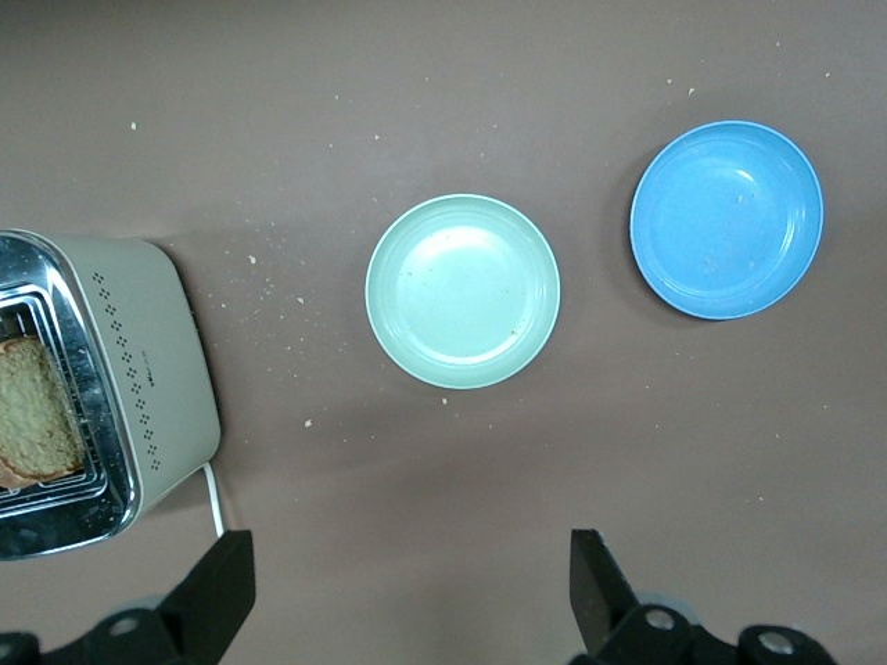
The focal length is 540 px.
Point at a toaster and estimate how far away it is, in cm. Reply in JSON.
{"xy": [103, 301], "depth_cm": 41.9}
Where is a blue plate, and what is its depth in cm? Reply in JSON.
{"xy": [728, 200], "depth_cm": 55.0}
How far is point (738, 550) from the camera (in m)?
0.609
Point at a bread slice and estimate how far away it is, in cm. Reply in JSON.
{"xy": [42, 449], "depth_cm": 39.2}
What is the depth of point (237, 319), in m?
0.570
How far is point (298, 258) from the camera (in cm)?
56.2
